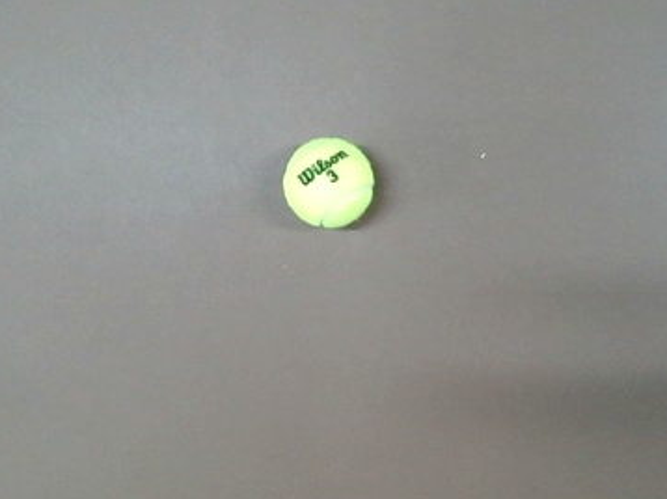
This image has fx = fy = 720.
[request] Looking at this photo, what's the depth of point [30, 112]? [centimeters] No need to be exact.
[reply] It's roughly 61 centimeters from the lens.
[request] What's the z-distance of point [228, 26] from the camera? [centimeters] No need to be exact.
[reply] Close to 59 centimeters.
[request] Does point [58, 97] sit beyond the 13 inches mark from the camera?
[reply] Yes
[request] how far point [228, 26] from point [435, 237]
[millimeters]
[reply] Estimated: 237 millimeters.
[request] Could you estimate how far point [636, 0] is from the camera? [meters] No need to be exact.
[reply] Approximately 0.56 meters.
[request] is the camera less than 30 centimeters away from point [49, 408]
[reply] No
